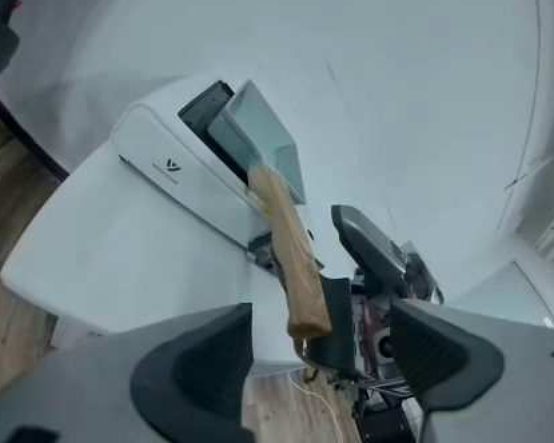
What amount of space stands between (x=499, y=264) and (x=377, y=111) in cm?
271.0

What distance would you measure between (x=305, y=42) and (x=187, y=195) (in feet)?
1.797

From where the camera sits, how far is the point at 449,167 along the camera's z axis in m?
0.757

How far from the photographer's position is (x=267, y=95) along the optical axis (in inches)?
21.78

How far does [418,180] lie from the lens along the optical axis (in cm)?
80.8

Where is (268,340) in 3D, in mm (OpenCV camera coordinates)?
(-16, 161, 257)

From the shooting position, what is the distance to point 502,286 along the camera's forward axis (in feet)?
4.639

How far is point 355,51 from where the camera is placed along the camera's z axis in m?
0.451

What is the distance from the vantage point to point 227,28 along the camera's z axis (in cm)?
41.5

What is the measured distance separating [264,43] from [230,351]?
656 mm

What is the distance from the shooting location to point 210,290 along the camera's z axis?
0.227 meters

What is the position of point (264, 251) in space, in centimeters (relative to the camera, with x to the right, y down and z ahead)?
(-1.7, 4.2, 28.2)

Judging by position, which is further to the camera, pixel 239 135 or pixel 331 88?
pixel 331 88

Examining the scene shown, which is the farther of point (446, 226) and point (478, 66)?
point (446, 226)

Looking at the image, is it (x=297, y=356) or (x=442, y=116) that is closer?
(x=297, y=356)

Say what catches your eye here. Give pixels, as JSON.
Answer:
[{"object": "handle", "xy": [294, 266]}]

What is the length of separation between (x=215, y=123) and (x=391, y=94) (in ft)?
2.119

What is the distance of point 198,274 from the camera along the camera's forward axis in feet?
0.737
